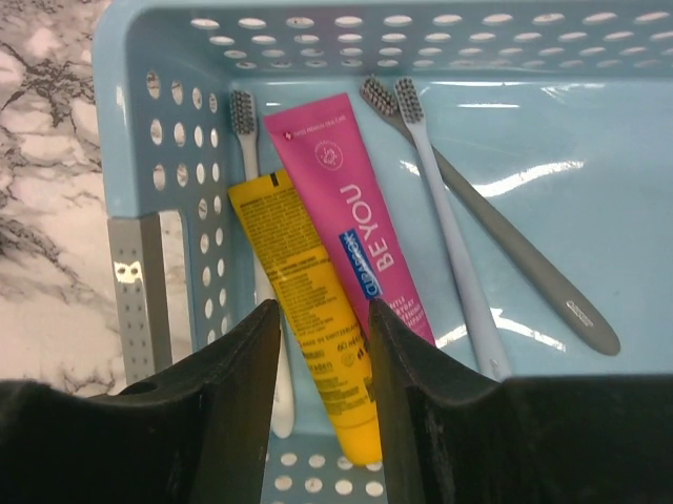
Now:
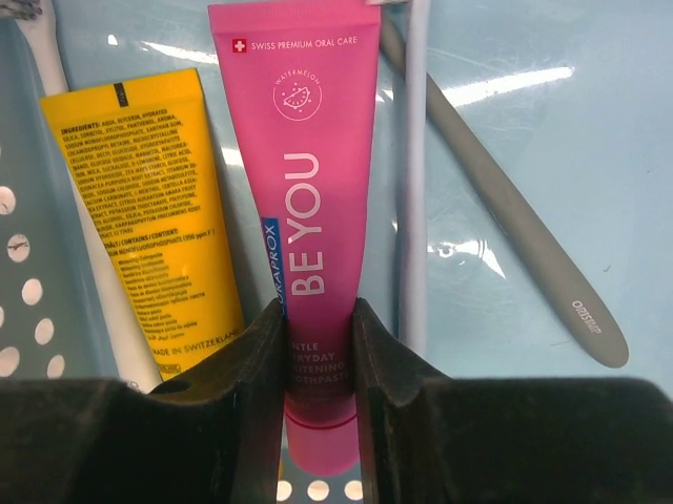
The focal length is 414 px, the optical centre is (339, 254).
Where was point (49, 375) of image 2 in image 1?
hidden
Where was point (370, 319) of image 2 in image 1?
on the gripper
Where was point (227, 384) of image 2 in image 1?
on the gripper
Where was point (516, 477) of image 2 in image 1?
on the gripper
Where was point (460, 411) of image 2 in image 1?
on the gripper
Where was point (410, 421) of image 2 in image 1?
on the gripper
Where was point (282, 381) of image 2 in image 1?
on the gripper
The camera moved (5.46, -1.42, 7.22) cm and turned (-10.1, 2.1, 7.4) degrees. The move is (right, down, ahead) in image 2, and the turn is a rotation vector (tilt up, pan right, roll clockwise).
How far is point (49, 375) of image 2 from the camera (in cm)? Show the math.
In image 1: hidden, so can't triangulate
Estimated depth ≈ 13.6 cm
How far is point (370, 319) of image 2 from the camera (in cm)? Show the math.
In image 1: it moves with the camera, so can't triangulate
Estimated depth ≈ 11.9 cm
